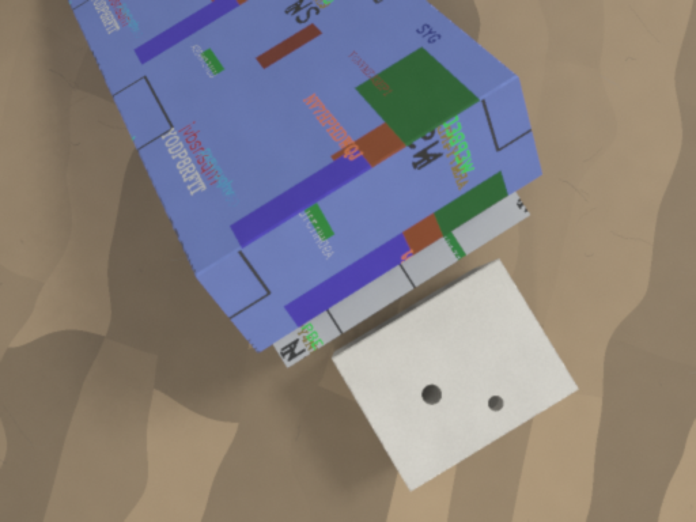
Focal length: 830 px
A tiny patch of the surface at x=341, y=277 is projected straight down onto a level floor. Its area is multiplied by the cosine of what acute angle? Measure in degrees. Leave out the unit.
51

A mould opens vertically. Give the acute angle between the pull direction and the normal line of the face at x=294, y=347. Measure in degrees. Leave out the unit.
0

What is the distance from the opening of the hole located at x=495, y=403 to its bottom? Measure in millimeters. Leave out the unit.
10

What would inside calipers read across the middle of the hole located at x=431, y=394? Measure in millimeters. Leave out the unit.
7

